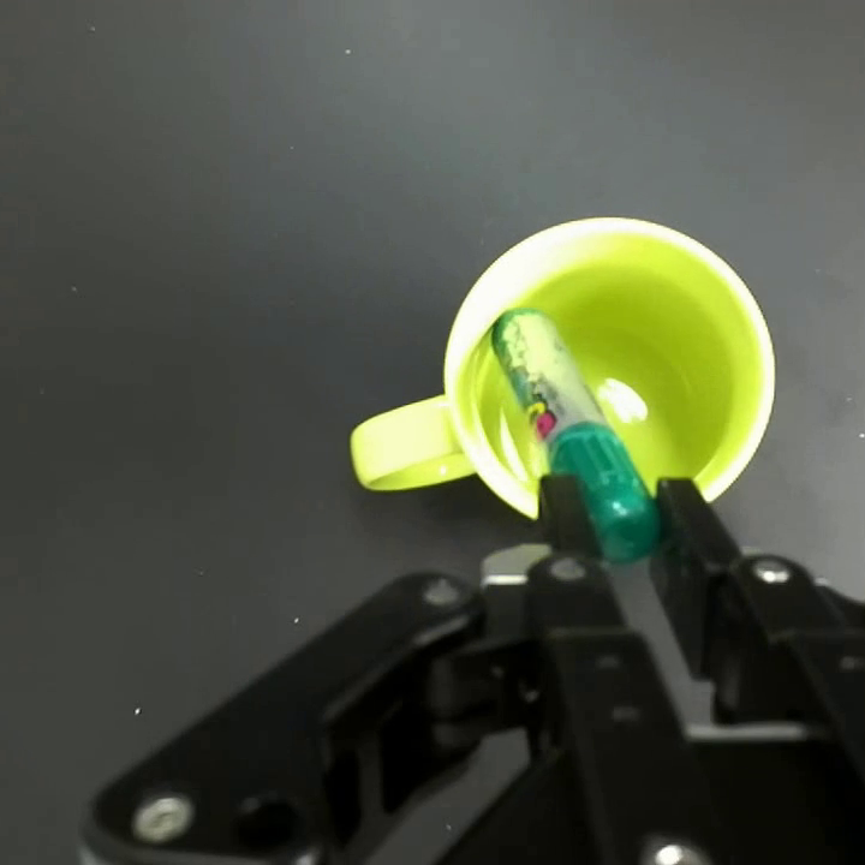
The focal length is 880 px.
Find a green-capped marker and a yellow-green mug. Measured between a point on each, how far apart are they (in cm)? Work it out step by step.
Green-capped marker: at (585, 452), depth: about 18.5 cm
Yellow-green mug: at (649, 304), depth: about 24.7 cm
Difference across the image: about 4.8 cm
Depth difference = 24.7 - 18.5 = 6.2 cm
Total distance = sqrt(difference across the image^2 + depth difference^2) = sqrt(4.8^2 + 6.2^2) = 7.8 cm
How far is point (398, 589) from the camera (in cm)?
11.9
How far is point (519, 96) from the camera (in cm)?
34.5
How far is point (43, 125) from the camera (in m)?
0.367
